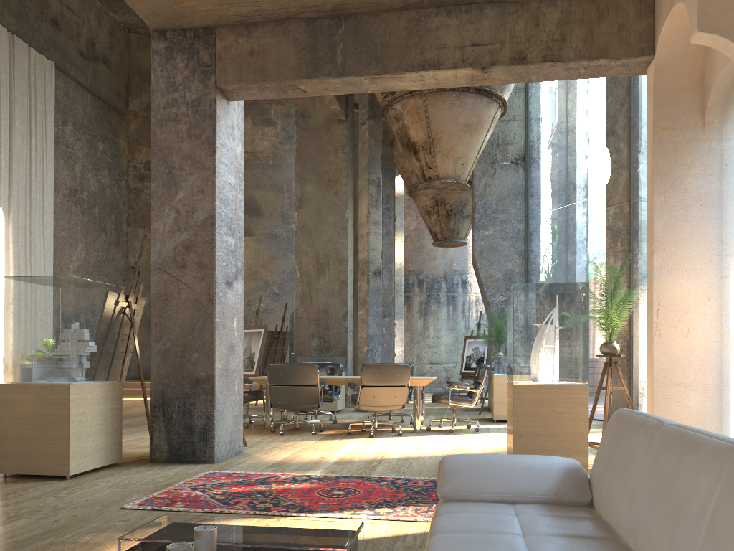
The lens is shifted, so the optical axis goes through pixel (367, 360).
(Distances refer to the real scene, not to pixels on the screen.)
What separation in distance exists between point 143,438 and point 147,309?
14.2 m

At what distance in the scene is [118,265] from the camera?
19808mm

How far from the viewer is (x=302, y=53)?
542 centimetres

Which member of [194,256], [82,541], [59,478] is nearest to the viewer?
[82,541]

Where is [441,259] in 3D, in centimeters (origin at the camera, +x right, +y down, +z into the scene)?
(219, -300, 1863)

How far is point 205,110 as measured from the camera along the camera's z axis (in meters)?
5.56

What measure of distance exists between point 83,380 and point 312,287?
1688 cm

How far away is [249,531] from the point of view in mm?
2408

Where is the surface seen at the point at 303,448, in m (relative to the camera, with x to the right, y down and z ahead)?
(-0.66, 0.91, 6.53)

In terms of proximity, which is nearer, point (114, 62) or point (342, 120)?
point (342, 120)

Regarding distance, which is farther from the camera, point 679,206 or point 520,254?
point 520,254

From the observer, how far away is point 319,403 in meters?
7.73

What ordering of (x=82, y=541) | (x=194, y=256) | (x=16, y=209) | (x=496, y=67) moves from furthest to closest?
(x=16, y=209)
(x=194, y=256)
(x=496, y=67)
(x=82, y=541)

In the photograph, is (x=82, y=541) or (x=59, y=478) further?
(x=59, y=478)

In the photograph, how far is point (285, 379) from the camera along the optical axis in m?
7.59

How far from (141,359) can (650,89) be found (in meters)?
18.3

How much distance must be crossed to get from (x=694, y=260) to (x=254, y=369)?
294 inches

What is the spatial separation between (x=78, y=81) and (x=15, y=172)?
414 centimetres

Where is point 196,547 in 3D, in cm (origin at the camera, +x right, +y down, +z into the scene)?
(-51, 56, 187)

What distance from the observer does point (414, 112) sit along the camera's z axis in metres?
9.38

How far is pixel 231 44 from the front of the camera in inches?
217

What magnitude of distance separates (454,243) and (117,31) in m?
13.5

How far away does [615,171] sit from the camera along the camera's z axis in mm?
9193
